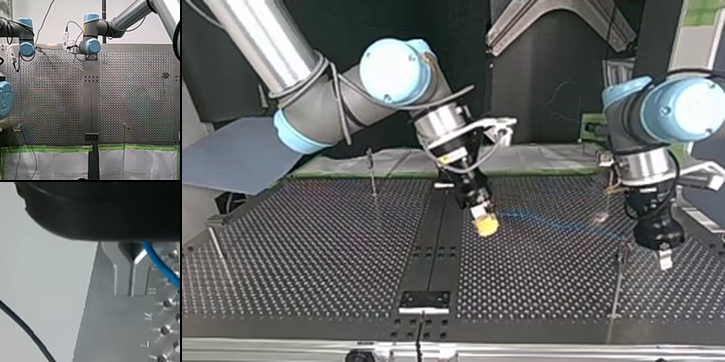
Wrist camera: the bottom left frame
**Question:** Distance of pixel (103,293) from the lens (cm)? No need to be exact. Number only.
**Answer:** 28

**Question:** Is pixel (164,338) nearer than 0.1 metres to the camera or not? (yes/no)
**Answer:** no

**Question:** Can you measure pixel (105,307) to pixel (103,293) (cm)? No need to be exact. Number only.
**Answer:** 1

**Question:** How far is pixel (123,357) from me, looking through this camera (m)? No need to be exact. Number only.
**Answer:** 0.25

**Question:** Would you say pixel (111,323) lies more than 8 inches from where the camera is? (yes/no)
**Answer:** yes

